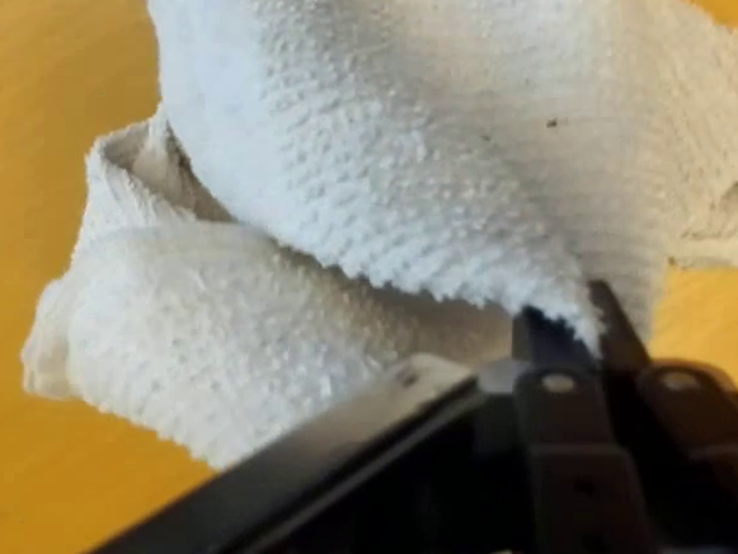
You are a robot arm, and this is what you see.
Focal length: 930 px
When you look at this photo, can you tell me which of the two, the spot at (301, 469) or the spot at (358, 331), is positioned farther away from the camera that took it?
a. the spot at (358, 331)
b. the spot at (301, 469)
a
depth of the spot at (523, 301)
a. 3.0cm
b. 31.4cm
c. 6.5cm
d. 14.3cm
d
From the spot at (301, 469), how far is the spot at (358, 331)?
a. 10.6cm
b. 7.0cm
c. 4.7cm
c
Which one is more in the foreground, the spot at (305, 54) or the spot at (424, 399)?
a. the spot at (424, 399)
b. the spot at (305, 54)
a
